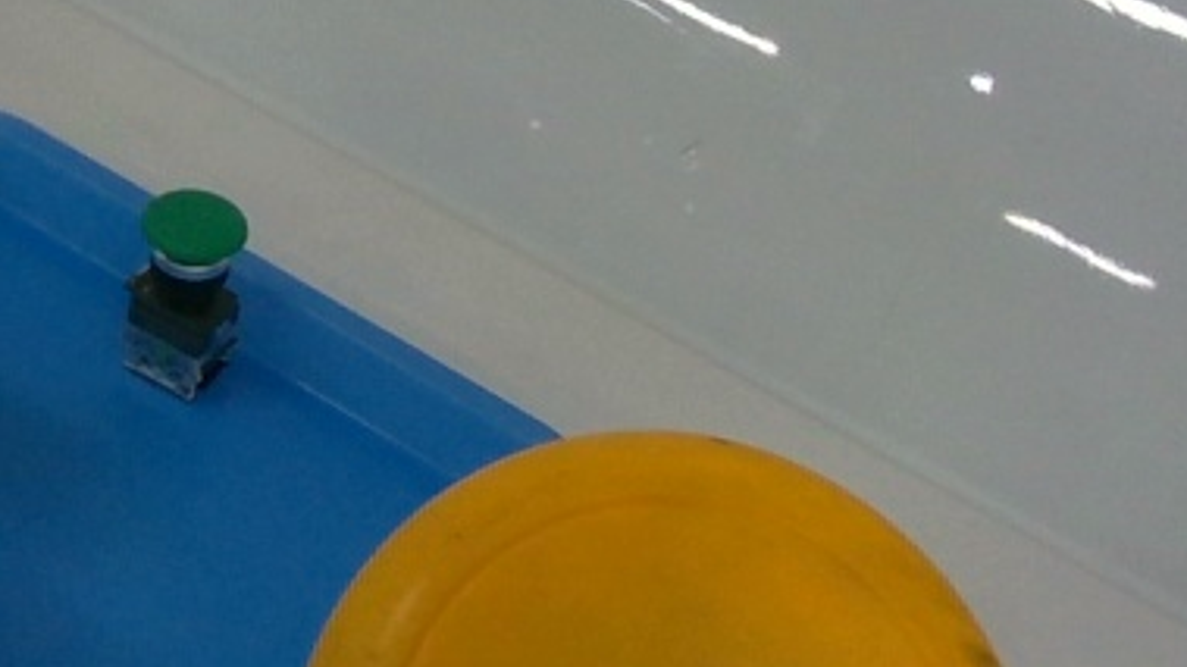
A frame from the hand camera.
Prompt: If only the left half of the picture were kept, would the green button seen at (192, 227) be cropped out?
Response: no

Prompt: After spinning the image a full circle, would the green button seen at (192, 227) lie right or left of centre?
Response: left

